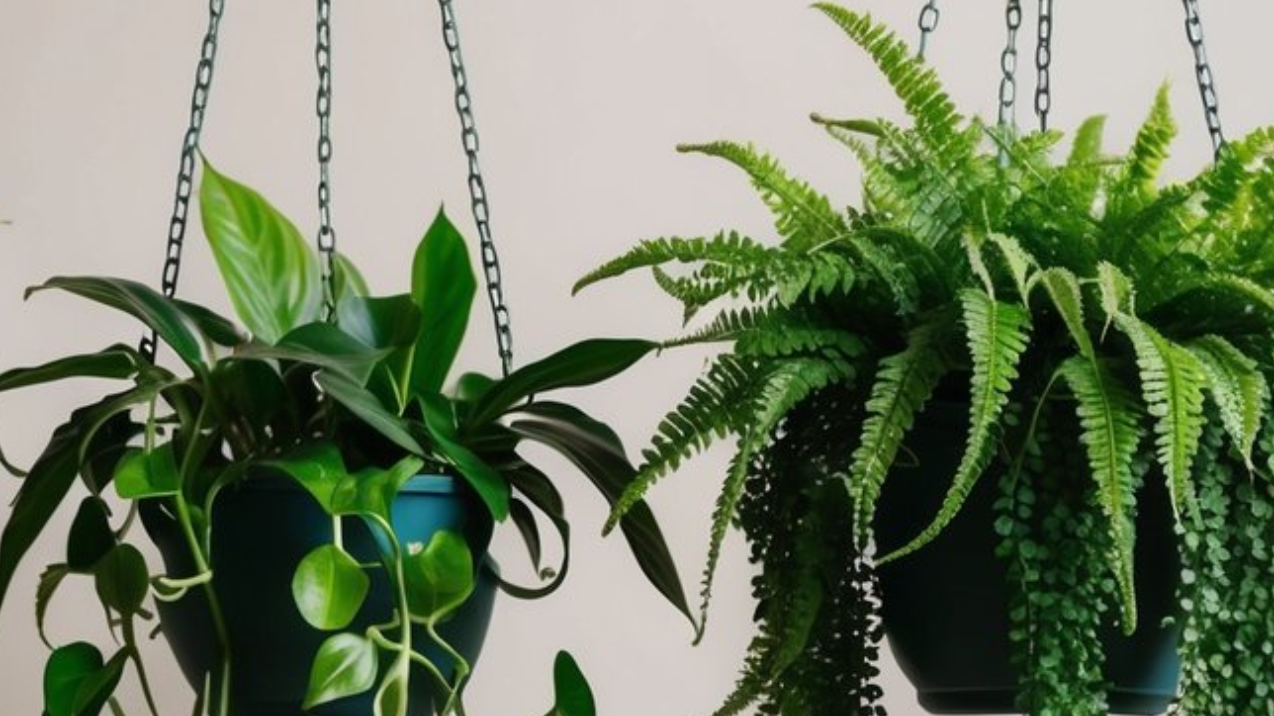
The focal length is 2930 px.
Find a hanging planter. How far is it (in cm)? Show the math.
Pixel: (976, 590)
Endpoints: (877, 525), (1176, 679)
Size in the image = sqrt((1176 - 877)^2 + (679 - 525)^2) = 336 px
Actual size: about 18.6 cm
Distance from the camera = focal length * actual size / size in the image = 2930 * 18.6 / 336 = 162.2 cm
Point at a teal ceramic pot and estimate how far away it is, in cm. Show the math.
Pixel: (270, 614)
Endpoints: (163, 624), (483, 560)
Size in the image = sqrt((483 - 163)^2 + (624 - 560)^2) = 326 px
Actual size: about 18.1 cm
Distance from the camera = focal length * actual size / size in the image = 2930 * 18.1 / 326 = 162.7 cm
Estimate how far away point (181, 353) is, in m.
1.570
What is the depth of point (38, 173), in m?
2.130
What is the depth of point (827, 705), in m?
1.676
